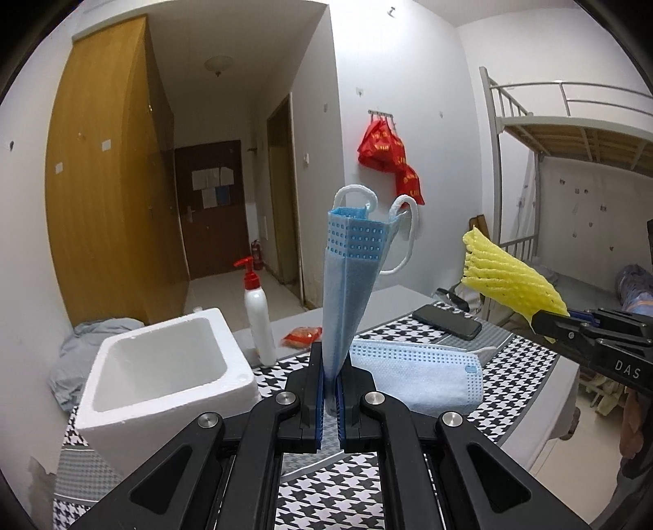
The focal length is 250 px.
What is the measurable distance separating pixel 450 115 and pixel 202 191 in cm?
333.5

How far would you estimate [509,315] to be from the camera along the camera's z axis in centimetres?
167.0

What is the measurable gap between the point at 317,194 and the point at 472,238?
1694 millimetres

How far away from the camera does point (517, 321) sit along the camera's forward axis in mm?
1584

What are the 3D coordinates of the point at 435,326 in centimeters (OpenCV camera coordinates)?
(24.0, 9.6, 52.3)

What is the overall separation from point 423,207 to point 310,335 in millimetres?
1576

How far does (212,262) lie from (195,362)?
3.72 m

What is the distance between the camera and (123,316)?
3.587ft

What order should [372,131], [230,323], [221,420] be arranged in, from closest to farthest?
[221,420] → [372,131] → [230,323]

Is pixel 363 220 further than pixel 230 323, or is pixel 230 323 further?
pixel 230 323

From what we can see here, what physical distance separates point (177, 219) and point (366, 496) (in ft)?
12.44

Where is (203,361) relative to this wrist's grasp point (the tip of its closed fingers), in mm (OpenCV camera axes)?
(-158, 64, 149)

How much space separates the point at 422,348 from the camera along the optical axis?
0.13m

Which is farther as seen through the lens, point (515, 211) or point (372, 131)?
point (515, 211)

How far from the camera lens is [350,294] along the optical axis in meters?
0.08

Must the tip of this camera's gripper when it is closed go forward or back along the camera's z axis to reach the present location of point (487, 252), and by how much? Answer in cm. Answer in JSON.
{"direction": "forward", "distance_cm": 2.0}

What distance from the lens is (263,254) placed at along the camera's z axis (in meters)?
3.71

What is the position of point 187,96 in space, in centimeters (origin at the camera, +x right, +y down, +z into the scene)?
(-177.1, -235.5, 210.4)

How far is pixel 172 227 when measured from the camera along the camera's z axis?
8.522 ft

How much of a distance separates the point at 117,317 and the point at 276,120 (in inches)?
93.49

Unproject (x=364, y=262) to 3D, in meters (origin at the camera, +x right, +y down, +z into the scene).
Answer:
(0.011, -0.006, 0.075)

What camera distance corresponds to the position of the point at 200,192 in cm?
320.8

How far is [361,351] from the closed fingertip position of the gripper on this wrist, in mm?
18

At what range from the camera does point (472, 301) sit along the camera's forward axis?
1.93 metres

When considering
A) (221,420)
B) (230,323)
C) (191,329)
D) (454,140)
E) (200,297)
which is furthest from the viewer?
(200,297)

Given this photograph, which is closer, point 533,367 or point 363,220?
point 363,220

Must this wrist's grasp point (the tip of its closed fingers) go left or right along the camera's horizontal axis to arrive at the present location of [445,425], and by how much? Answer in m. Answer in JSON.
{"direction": "right", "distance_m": 0.037}
